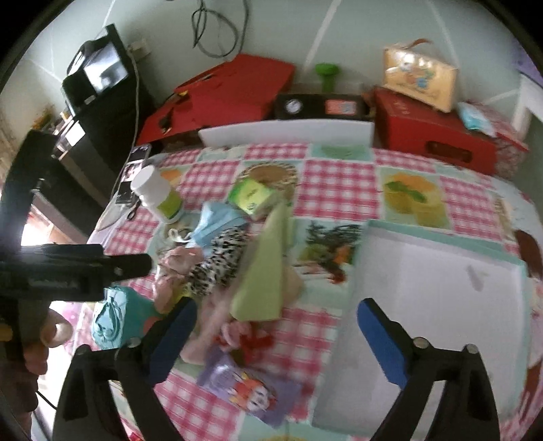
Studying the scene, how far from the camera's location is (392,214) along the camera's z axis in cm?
25.3

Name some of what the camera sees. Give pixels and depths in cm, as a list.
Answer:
- pink sock [206,326]: 19.0 cm
- green cloth [264,271]: 21.1 cm
- white board [288,132]: 39.1 cm
- white tray [434,298]: 18.1 cm
- purple printed packet [250,389]: 16.1 cm

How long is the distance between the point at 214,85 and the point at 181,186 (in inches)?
10.09

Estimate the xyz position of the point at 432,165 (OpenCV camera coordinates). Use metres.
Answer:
(0.287, -0.136, 0.283)

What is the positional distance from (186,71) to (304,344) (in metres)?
0.88

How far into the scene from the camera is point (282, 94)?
1.102 ft

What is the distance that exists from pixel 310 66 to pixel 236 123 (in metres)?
0.34

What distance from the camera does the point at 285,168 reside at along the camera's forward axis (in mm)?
338

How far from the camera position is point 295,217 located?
11.11 inches

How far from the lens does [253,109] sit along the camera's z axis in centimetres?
37.2

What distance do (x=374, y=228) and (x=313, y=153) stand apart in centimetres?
18.8

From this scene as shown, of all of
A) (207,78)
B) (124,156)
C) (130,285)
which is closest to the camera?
(130,285)

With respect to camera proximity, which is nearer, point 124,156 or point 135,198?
point 135,198

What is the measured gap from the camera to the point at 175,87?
59.1 centimetres

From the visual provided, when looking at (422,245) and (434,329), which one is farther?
(422,245)

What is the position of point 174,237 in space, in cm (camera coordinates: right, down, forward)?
(-16.4, -0.3, 31.3)

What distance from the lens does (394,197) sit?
26.6 centimetres

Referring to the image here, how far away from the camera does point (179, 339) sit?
0.279 feet
